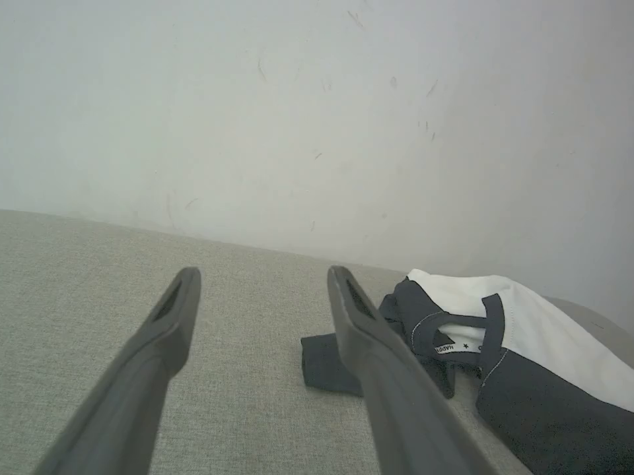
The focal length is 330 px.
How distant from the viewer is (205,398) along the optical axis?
8.86 inches

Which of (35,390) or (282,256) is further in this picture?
(282,256)

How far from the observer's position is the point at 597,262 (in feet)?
2.506

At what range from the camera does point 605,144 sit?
625 mm

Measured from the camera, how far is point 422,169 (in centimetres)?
59.2

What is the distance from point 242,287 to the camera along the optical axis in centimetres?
35.2

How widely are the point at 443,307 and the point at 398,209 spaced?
0.306 metres

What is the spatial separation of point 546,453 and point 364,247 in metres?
0.432

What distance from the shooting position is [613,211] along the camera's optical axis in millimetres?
703

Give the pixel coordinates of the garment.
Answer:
[522,329]

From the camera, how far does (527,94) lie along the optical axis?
555 mm

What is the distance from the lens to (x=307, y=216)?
1.973 feet

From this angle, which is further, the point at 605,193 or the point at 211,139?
the point at 605,193

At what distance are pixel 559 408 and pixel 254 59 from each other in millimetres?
511

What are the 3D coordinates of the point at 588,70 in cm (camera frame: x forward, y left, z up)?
(55.3, -43.9, 27.2)

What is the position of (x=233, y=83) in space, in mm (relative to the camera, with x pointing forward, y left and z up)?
(470, 125, 230)

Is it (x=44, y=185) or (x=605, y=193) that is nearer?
(x=44, y=185)

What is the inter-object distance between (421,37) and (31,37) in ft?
1.821
